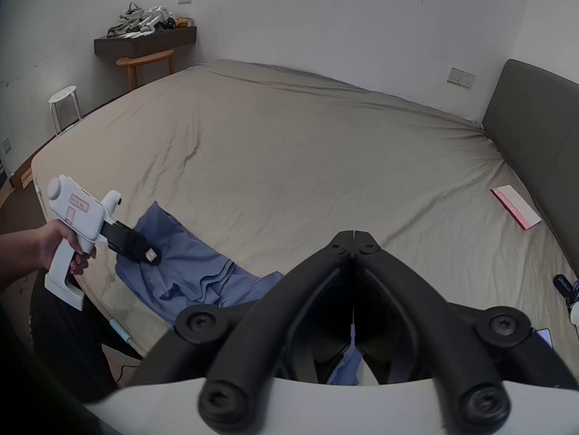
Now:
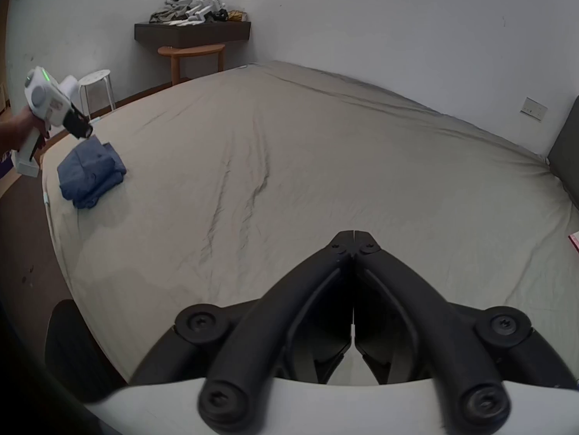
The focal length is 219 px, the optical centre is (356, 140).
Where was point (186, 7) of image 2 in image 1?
[138, 19]
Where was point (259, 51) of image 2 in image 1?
[205, 53]
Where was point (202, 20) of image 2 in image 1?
[152, 30]
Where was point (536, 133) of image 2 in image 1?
[467, 100]
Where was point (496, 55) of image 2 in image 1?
[416, 31]
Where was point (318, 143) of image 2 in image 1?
[241, 122]
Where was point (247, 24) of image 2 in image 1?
[193, 28]
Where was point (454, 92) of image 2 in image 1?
[379, 69]
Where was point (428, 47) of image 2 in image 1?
[350, 32]
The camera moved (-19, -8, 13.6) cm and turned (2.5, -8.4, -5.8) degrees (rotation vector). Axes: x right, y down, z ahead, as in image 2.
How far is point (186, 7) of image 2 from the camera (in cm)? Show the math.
Match in image 1: (138, 19)
Lens distortion: too large to triangulate
Depth by eye ≈ 112.7 cm
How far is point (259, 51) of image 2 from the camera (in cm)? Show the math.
Match in image 1: (205, 53)
Lens distortion: too large to triangulate
Depth by eye ≈ 146.4 cm
